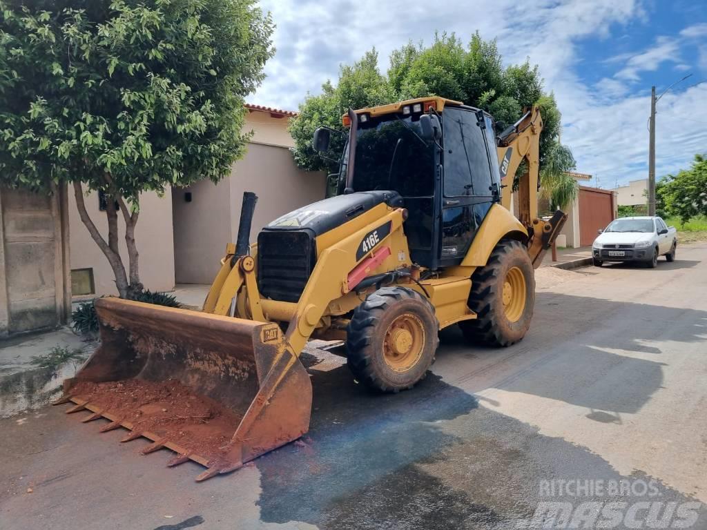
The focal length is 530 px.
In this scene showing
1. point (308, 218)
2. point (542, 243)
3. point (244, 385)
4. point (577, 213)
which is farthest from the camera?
point (577, 213)

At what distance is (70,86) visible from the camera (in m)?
5.39

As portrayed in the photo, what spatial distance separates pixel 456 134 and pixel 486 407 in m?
3.10

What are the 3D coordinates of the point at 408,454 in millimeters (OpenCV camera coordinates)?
(393, 1358, 3781)

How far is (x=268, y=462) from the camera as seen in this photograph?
3.69 m

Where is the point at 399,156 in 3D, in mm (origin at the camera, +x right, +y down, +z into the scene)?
(521, -1235, 5992)

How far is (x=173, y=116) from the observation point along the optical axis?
5.77 m

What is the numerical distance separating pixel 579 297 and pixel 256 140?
8360mm

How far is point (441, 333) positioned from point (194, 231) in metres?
7.22

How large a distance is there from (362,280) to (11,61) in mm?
4177

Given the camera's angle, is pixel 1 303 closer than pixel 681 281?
Yes

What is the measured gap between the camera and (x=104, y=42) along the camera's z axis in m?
5.39

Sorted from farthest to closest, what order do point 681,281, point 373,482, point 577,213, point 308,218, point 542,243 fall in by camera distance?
1. point 577,213
2. point 681,281
3. point 542,243
4. point 308,218
5. point 373,482

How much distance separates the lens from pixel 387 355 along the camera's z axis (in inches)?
194

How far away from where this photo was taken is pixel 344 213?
515 cm

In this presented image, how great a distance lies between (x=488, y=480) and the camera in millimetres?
3389

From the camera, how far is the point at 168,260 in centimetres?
1072

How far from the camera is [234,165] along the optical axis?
11.4 meters

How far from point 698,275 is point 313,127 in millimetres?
10247

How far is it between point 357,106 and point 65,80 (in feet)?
22.3

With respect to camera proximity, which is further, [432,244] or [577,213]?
[577,213]

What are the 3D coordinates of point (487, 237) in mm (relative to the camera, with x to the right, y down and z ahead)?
(1593, -333, 6289)

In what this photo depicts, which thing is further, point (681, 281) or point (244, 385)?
point (681, 281)
